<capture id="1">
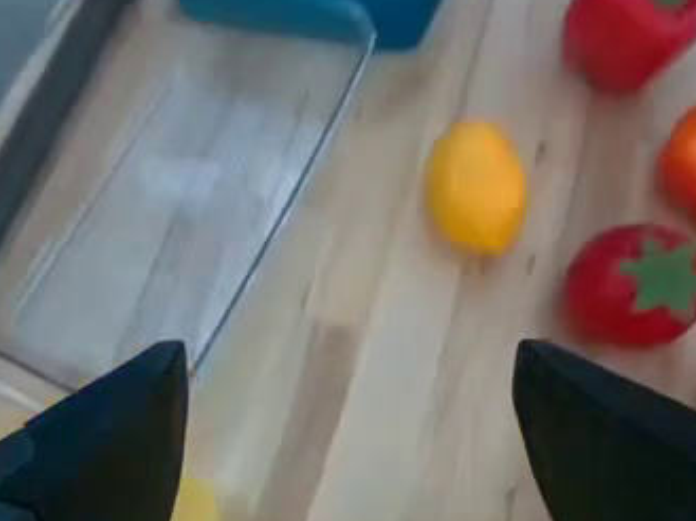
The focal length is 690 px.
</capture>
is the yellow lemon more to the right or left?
right

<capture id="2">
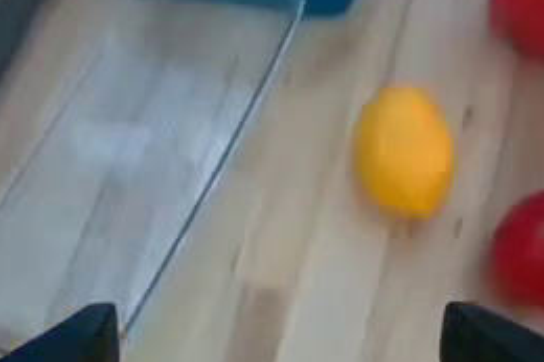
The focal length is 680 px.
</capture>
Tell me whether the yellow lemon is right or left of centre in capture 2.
right

